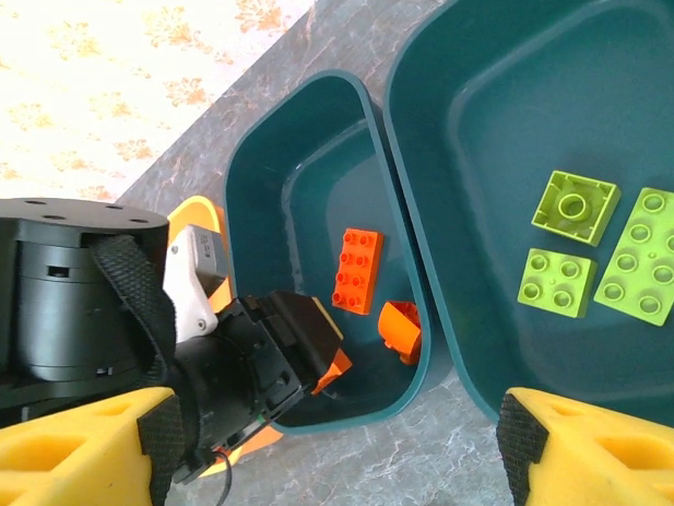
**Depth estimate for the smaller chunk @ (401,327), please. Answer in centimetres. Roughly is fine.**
28 centimetres

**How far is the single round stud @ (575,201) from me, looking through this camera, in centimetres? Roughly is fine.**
23 centimetres

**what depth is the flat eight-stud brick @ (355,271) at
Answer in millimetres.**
333 millimetres

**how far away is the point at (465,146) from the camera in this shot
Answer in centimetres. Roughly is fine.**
29 centimetres

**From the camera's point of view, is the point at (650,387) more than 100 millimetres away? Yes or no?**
Yes

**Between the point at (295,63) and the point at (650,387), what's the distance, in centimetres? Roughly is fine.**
40 centimetres

